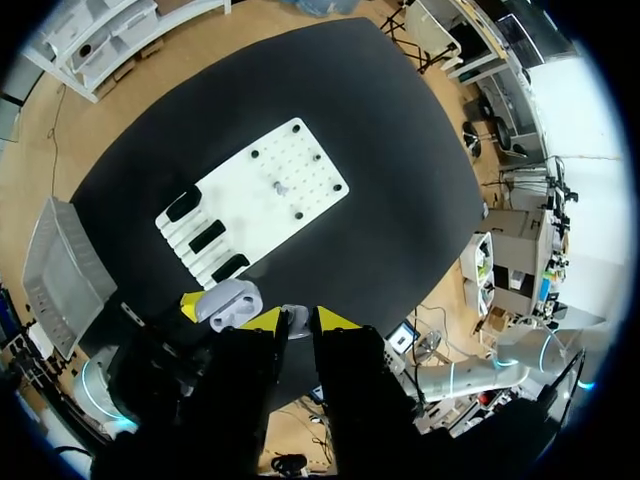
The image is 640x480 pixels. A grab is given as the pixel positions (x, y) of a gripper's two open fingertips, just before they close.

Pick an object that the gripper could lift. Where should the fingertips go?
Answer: [[178, 192], [196, 217]]

